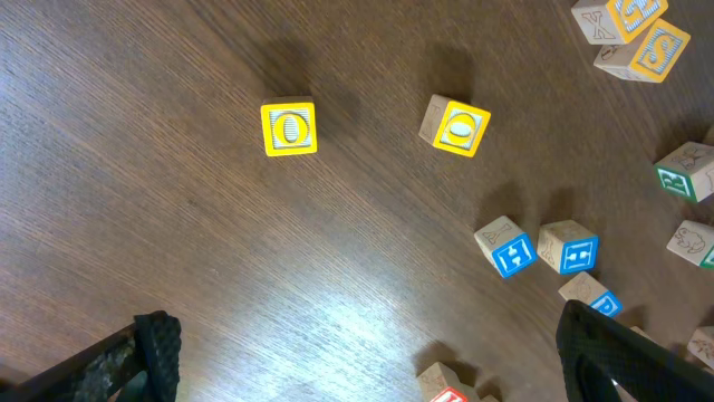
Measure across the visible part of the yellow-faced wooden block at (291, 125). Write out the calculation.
True size: about 3.0 cm
Endpoints: (262, 128), (314, 124)
Apparent size = sqrt((314 - 262)^2 + (128 - 124)^2) = 52 px
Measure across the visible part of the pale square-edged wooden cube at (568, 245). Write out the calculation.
True size: about 4.3 cm
Endpoints: (568, 220), (568, 273)
Apparent size = 273 - 220 = 53 px
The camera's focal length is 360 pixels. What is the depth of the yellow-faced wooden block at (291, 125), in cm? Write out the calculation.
Depth = focal length * true size / apparent size = 360 * 3.0 / 52 = 20.8 cm
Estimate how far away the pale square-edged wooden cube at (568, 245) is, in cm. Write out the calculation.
Depth = focal length * true size / apparent size = 360 * 4.3 / 53 = 29.2 cm
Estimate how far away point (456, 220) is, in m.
0.289
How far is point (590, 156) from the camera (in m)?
0.284
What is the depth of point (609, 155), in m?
0.286
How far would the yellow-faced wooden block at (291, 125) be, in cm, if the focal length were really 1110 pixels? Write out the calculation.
Depth = focal length * true size / apparent size = 1110 * 3.0 / 52 = 64.0 cm
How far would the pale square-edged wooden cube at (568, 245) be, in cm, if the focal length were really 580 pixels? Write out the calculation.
Depth = focal length * true size / apparent size = 580 * 4.3 / 53 = 47.1 cm
